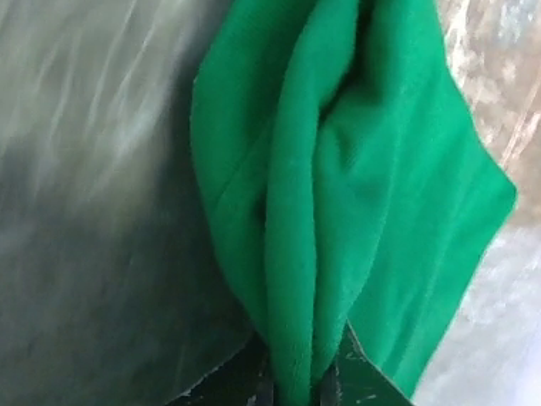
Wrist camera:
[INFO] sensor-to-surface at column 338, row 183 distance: 12 cm.
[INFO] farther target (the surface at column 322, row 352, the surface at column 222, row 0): The surface at column 222, row 0.
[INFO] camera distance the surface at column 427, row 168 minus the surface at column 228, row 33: 6 cm.
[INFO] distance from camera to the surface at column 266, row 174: 13 cm.
